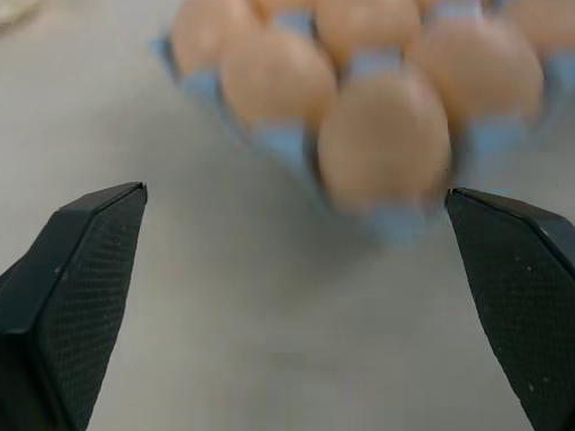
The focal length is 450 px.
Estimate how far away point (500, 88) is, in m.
0.134
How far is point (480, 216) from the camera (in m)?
0.087
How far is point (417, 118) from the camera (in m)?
0.122
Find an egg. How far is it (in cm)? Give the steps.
Pixel: (383, 144)
Edge pixels: (318, 147), (447, 133)
Span in pixels = √((447 − 318)² + (147 − 133)²) = 130 px
True span ≈ 3.7 cm
Depth = focal length × true span / span in pixels = 450 × 3.7 / 130 = 12.8 cm
